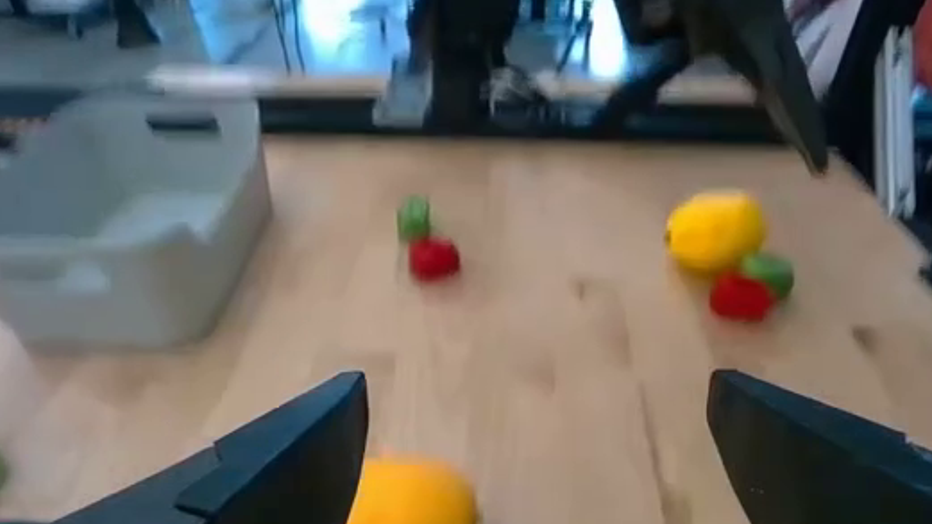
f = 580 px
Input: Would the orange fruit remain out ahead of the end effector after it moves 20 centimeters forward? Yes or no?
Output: No
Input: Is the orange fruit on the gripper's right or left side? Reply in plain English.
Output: Left, no doubt.
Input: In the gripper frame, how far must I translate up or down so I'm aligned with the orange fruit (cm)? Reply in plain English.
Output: 9.1 centimeters down in the tool frame.
